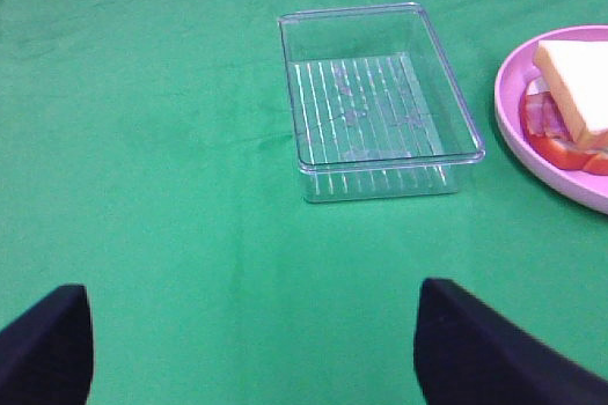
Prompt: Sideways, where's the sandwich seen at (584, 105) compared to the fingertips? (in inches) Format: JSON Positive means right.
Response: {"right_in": 9.8}

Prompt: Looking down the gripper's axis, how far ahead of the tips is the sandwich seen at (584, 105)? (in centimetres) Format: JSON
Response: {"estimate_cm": 30.7}

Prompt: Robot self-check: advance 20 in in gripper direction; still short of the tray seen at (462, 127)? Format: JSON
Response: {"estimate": false}

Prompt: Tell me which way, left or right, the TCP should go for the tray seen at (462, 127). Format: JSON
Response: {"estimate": "right"}

